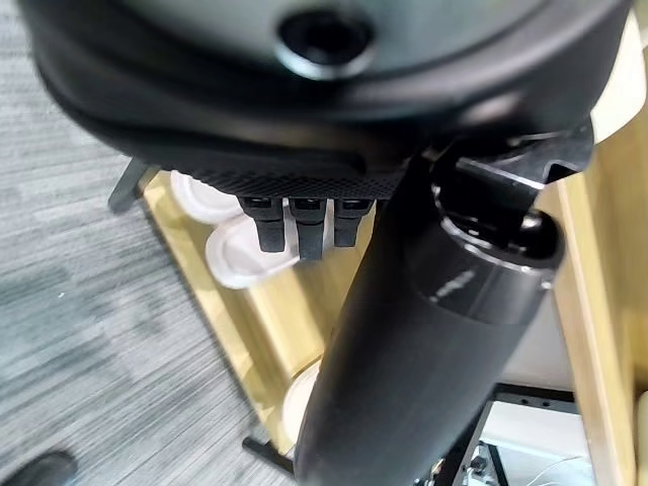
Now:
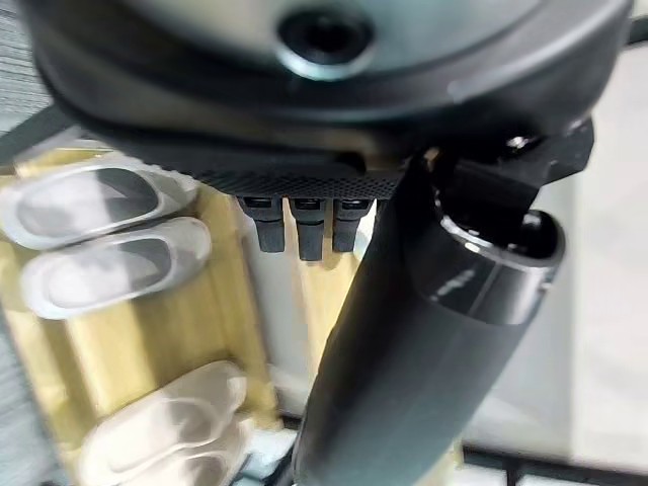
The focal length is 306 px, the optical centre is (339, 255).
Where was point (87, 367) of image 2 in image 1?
[269, 333]
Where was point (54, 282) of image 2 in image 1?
[231, 255]
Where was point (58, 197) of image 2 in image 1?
hidden
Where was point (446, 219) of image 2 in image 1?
on the gripper
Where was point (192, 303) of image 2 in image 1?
[344, 268]
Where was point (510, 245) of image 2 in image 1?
on the gripper
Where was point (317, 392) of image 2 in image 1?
on the gripper
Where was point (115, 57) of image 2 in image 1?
on the gripper
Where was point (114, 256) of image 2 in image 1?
hidden
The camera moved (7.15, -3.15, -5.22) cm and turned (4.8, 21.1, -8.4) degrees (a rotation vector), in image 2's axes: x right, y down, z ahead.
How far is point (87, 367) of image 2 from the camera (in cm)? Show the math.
Same point in image 1: (269, 333)
Lens distortion: small
Without the rotation = (269, 333) rotated by (-4.8, -21.1, 8.4) degrees = (113, 356)
Shift in x = 113 - 87 = 26 px
Pixels from centre = 113 - 339 = -226 px
Depth = (focal length * move right - pixels from centre * move ahead) / shift = (306 * 7.15 - (-226) * (-5.22)) / 26 = (2187.9 - 1179.72) / 26 = 1008.18 / 26 = 38.8 cm
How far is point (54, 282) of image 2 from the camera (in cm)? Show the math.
Same point in image 1: (231, 255)
Lens distortion: small
Without the rotation = (231, 255) rotated by (-4.8, -21.1, 8.4) degrees = (77, 255)
Shift in y = 255 - 282 = -27 px
Pixels from centre = 255 - 255 = 0 px
Depth = (focal length * move down - pixels from centre * move ahead) / shift = (306 * (-3.15) - 0 * (-5.22)) / (-27) = (-963.9 - 0) / (-27) = -963.9 / (-27) = 35.7 cm
